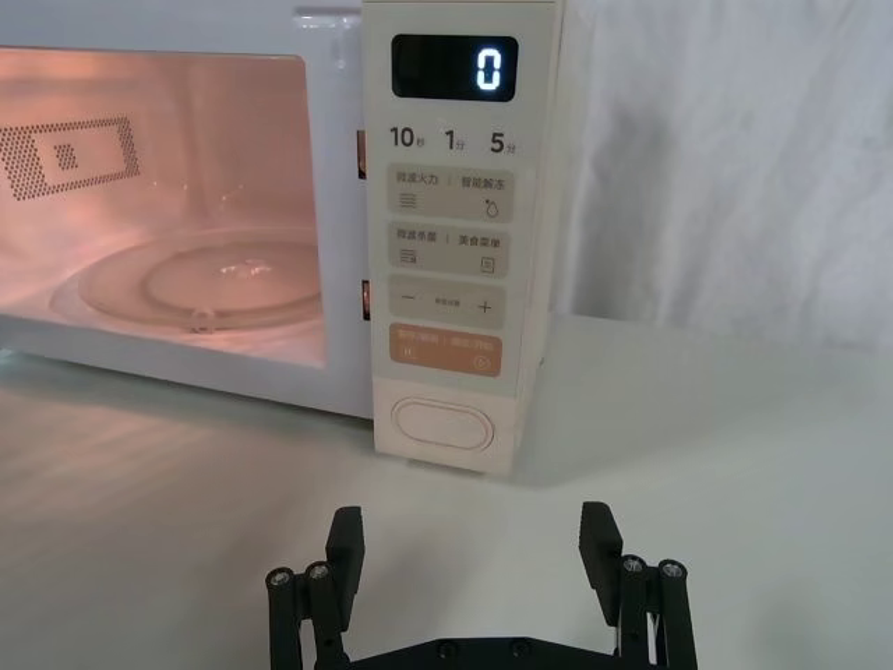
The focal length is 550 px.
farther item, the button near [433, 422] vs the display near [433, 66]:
button
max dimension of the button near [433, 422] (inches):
2
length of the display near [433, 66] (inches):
2
